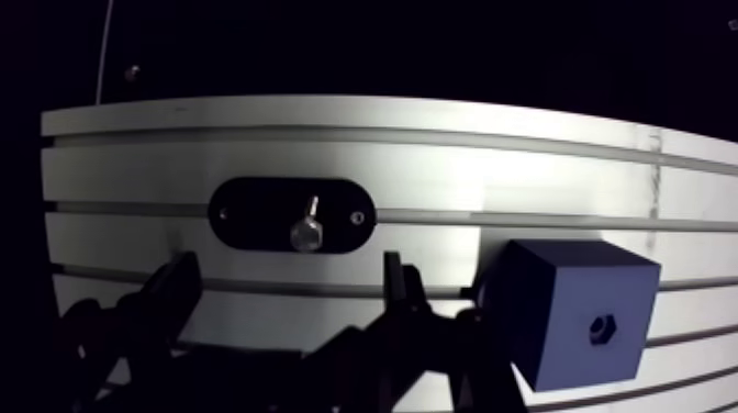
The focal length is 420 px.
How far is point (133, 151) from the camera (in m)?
0.25
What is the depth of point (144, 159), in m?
0.26
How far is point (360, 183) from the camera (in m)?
0.26
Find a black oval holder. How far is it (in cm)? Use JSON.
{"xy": [257, 207], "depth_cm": 24.9}
